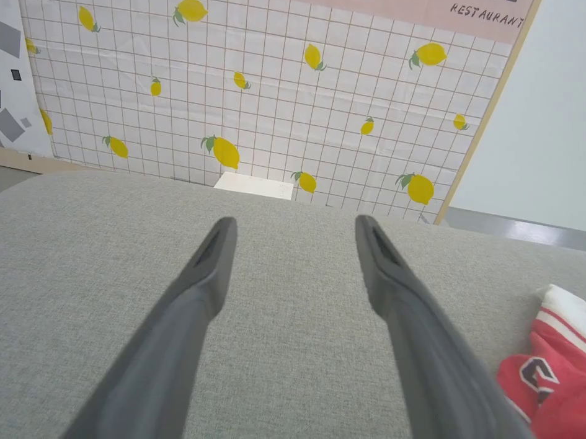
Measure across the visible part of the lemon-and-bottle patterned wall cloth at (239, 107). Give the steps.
Actual size ≈ 124.9 cm
Opposite edges: (43, 107), (486, 107)
Apparent size = 486 - 43 = 443 px
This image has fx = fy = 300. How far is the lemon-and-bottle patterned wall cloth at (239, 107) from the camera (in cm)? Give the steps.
Depth = focal length * actual size / apparent size = 300 * 124.9 / 443 = 84.6 cm
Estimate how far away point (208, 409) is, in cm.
17.2
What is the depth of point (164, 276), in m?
0.253
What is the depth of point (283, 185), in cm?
91.5
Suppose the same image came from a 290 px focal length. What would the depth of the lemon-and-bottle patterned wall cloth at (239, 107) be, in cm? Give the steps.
Depth = focal length * actual size / apparent size = 290 * 124.9 / 443 = 81.8 cm
